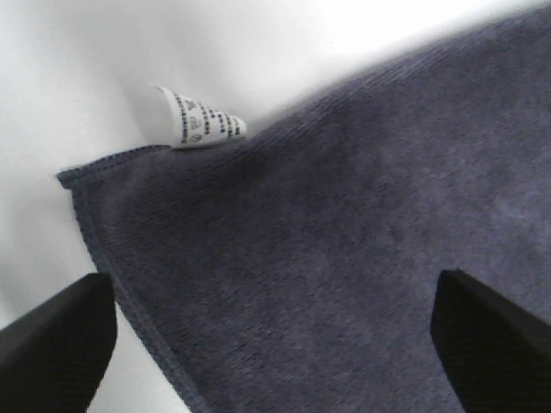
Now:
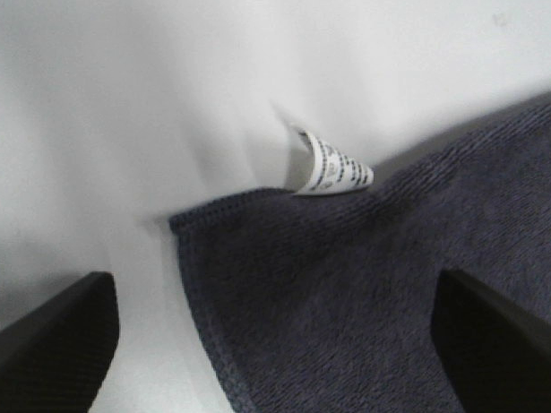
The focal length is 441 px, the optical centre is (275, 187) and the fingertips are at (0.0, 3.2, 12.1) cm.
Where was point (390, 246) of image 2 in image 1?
[279, 192]
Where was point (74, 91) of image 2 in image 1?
out of view
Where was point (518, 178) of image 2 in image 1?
[415, 123]
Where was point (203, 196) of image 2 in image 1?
[91, 155]
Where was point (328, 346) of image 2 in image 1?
[230, 282]
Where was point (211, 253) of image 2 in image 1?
[102, 203]
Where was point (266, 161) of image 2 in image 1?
[150, 120]
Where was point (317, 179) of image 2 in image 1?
[182, 132]
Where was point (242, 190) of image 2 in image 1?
[130, 148]
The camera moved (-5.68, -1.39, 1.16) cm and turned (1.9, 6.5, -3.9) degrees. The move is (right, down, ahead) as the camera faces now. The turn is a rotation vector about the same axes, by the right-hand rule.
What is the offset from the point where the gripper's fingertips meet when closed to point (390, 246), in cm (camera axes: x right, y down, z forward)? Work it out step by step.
Match in image 1: (279, 192)
Lens distortion: small
With the camera's turn undone = (279, 192) rotated by (-1.9, -6.5, 3.9) degrees = (228, 205)
Disparity in x = 228 − 390 = -162 px
Pixels from centre = 228 − 275 = -47 px
Depth = (focal length × move right − pixels from centre × move ahead) / disparity = (441 × (-5.68) − (-47) × 1.16) / (-162) = (-2504.88 − (-54.52)) / (-162) = -2450.36 / (-162) = 15.1 cm
Right of the camera = (x − centre x) × depth / focal length = (390 − 275) × 15.1 / 441 = 3.9 cm
Down from the camera = (y − centre y) × depth / focal length = (246 − 187) × 15.1 / 441 = 2.0 cm
From the fingertips = (right, down, depth) − fingertips = (3.9, 2.0, 15.1) − (0.0, 3.2, 12.1) = (3.9, -1.2, 3.0) cm
Between the fingers? no
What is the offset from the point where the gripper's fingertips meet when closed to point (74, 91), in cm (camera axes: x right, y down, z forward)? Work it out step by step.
Match in image 1: out of view, so can't triangulate
Depth ≈ 12.0 cm
Right of the camera = (x − centre x) × depth / focal length = (74 − 275) × 12.0 / 441 = -5.5 cm
Down from the camera = (y − centre y) × depth / focal length = (91 − 187) × 12.0 / 441 = -2.6 cm
From the fingertips = (right, down, depth) − fingertips = (-5.5, -2.6, 12.0) − (0.0, 3.2, 12.1) = (-5.5, -5.8, -0.1) cm
Between the fingers? no
